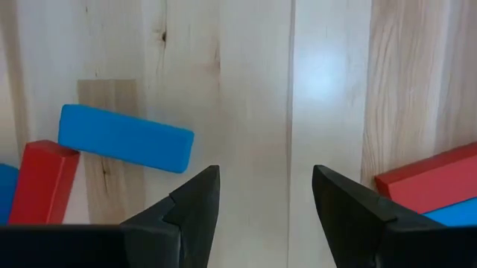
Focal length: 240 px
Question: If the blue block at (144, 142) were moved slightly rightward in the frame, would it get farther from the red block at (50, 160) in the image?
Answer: yes

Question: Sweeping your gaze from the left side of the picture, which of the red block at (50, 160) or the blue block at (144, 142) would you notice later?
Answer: the blue block

